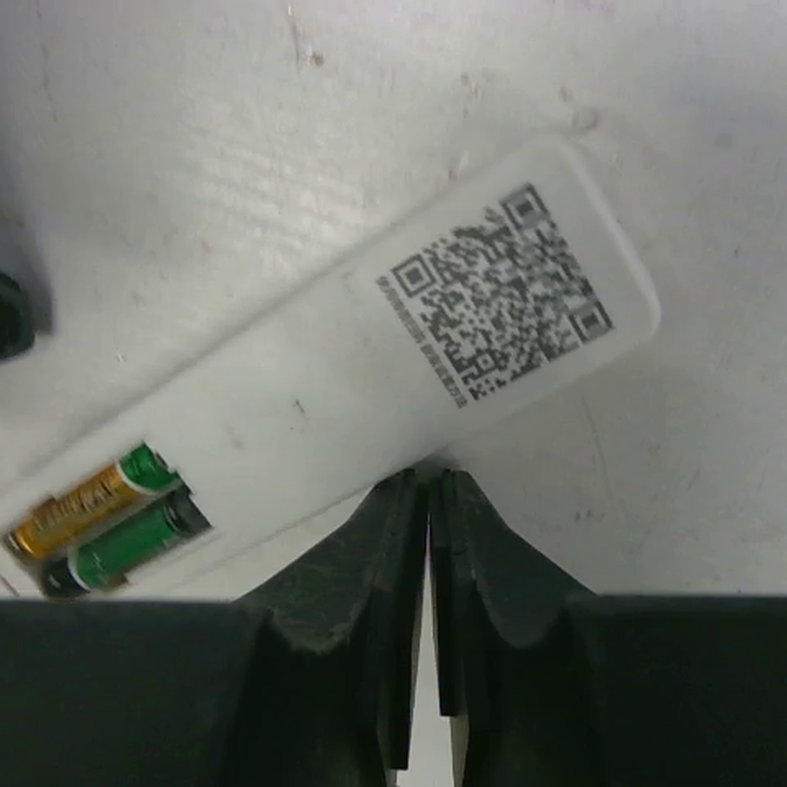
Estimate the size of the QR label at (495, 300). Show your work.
Actual span ≈ 3.3 cm
Edge pixels: (420, 346), (573, 254)
Apparent span = sqrt((573 - 420)^2 + (346 - 254)^2) = 179 px
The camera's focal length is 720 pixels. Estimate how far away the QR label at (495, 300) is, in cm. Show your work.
Depth = focal length * actual span / apparent span = 720 * 3.3 / 179 = 13.3 cm
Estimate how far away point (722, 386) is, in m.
0.132
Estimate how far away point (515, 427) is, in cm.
14.2
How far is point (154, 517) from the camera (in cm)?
16.1
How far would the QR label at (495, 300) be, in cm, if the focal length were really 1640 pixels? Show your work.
Depth = focal length * actual span / apparent span = 1640 * 3.3 / 179 = 30.2 cm
